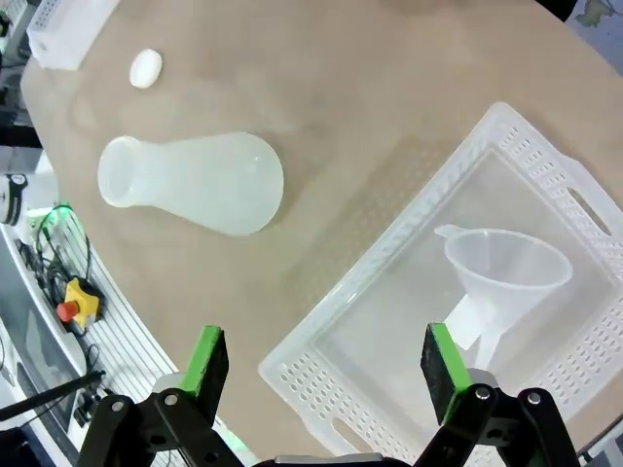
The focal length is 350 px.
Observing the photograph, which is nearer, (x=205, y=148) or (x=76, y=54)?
(x=205, y=148)

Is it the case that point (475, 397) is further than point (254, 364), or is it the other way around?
point (254, 364)

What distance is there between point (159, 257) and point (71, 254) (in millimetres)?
491

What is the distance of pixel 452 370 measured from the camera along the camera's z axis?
103mm

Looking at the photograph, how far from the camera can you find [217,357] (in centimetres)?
12.4

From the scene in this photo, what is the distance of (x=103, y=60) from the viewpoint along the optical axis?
0.443 meters

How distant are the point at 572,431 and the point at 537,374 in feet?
0.306

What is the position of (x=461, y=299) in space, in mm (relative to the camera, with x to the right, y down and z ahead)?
(131, 52, 295)

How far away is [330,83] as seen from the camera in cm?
32.2

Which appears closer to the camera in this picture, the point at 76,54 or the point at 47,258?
the point at 76,54

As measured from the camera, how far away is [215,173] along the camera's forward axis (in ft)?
0.854

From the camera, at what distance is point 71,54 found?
441mm

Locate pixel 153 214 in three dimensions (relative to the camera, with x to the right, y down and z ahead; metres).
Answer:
(-0.204, -0.034, 0.414)

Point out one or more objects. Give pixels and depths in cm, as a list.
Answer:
- white perforated plastic basket [545,157]: 20.9 cm

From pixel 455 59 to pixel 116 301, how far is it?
2.379ft

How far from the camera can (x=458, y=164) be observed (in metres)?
0.227

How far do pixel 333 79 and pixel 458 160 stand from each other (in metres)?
0.163

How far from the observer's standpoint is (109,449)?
68mm
